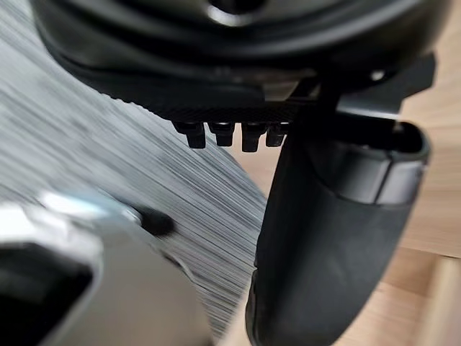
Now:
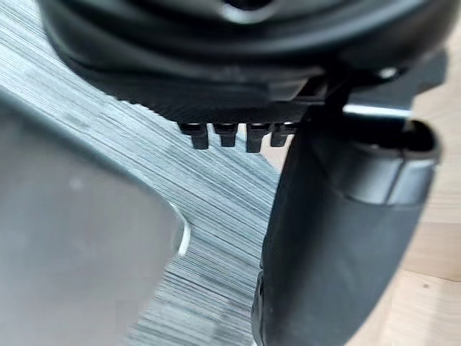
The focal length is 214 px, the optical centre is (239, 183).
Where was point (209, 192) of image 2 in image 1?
[194, 198]
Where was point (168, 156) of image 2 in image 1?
[160, 162]
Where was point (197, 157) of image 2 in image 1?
[186, 167]
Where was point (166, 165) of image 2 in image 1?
[157, 173]
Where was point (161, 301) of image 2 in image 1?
hidden
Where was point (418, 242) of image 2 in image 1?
hidden
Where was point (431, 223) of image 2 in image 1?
hidden
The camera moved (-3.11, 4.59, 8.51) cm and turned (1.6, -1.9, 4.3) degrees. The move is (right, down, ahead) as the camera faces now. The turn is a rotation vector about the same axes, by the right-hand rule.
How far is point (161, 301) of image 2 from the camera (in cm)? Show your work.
Same point in image 1: hidden, so can't triangulate
Estimated depth ≈ 47.4 cm
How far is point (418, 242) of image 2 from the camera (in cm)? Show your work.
Same point in image 1: hidden, so can't triangulate
Estimated depth ≈ 43.2 cm
